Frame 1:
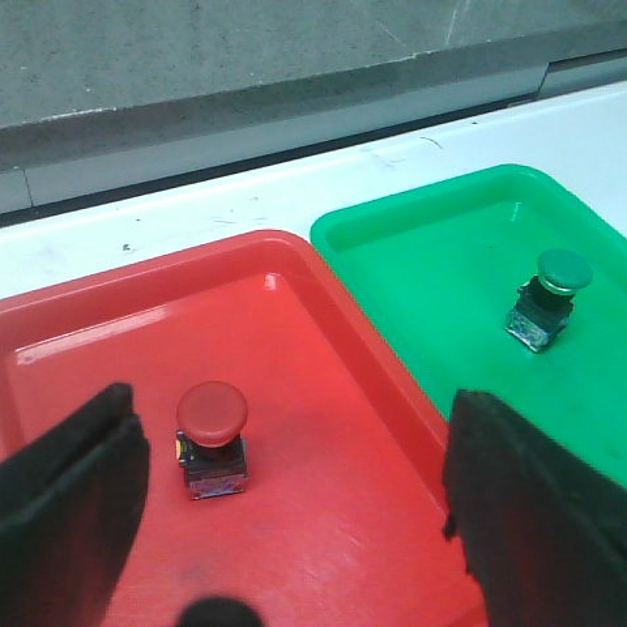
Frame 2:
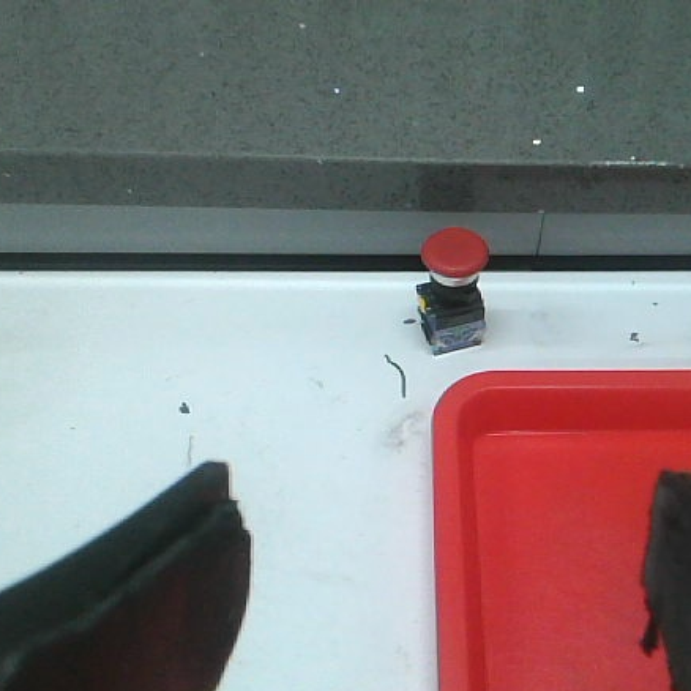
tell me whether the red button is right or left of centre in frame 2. right
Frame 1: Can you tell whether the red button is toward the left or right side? left
